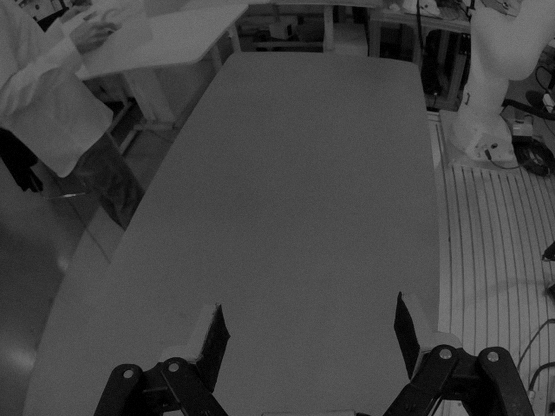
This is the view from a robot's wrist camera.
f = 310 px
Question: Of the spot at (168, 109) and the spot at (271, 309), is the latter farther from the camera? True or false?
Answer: false

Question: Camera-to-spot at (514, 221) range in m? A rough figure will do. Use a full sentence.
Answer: In this image, the depth of the spot at (514, 221) is roughly 0.67 metres.

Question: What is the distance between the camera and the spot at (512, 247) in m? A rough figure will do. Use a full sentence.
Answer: The spot at (512, 247) sits 0.63 metres from the camera.

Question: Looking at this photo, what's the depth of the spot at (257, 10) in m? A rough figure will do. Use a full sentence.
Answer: The spot at (257, 10) has a depth from the camera of 2.76 metres.

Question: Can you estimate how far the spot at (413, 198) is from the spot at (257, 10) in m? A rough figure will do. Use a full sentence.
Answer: Measured point to point, the spot at (257, 10) and the spot at (413, 198) are 3.14 metres apart.

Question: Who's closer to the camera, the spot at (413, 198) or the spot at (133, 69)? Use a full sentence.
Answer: Weighing the spot at (413, 198) against the spot at (133, 69) for camera distance, the nearer is the spot at (413, 198).

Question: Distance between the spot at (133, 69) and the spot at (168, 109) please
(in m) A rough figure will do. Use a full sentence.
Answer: Between the spot at (133, 69) and the spot at (168, 109), the distance is 1.17 metres.

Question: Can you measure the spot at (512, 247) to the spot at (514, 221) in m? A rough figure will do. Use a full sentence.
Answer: As the crow flies, the spot at (512, 247) to the spot at (514, 221) is 0.08 metres.

